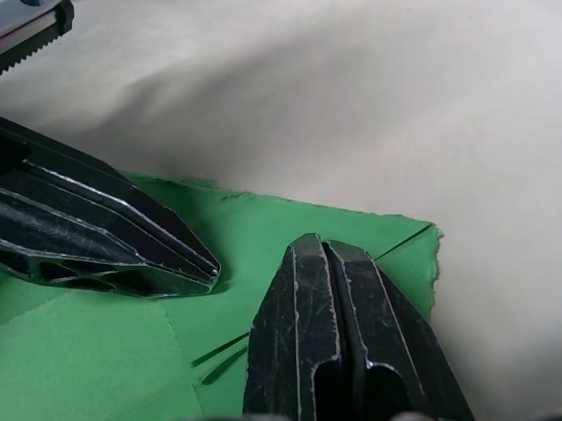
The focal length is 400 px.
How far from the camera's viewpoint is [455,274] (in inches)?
3.86

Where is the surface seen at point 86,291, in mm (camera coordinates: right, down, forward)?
(-51, 21, 107)

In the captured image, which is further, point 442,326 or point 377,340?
point 442,326

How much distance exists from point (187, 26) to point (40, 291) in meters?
0.124

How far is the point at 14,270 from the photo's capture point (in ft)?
0.315

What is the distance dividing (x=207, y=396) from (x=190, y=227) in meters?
0.045

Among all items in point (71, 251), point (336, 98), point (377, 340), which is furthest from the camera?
point (336, 98)

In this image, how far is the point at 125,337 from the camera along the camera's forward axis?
99mm

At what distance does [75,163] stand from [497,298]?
0.105m

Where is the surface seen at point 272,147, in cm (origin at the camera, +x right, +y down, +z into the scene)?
(-0.3, -2.0, 13.0)

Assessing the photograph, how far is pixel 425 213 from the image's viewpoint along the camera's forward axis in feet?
0.356

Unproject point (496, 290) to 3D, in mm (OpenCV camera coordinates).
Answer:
(52, 19, 94)

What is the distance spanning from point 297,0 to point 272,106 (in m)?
0.067

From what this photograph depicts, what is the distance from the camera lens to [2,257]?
0.094m

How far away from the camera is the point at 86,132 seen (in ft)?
0.473

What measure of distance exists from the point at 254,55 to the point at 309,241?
0.101 metres

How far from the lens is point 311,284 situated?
71mm

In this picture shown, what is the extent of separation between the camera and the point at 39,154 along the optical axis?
0.312 ft

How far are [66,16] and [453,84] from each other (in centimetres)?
12.7

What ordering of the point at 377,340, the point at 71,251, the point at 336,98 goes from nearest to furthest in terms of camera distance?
the point at 377,340 → the point at 71,251 → the point at 336,98

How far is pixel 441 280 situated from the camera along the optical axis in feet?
0.321

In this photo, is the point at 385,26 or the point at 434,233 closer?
the point at 434,233

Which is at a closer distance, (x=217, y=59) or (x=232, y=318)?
(x=232, y=318)
